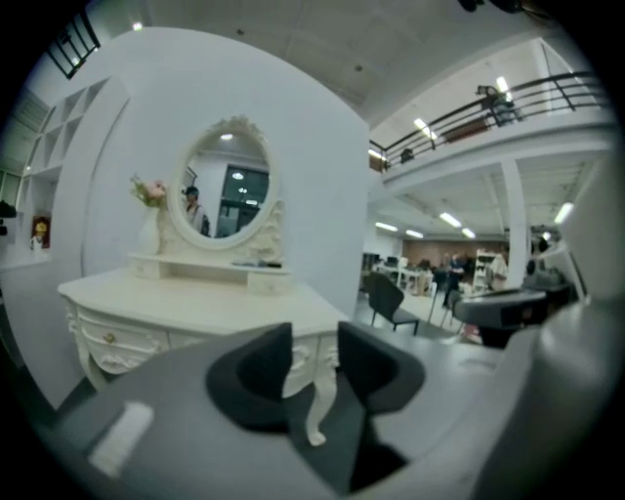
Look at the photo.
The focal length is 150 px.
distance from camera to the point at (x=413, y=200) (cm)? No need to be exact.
345
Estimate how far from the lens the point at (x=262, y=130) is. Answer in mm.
630
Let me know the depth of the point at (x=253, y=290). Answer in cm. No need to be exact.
51
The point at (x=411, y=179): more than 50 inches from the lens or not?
yes
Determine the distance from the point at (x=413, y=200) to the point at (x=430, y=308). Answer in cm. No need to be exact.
296
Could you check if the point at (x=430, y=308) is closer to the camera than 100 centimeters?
no
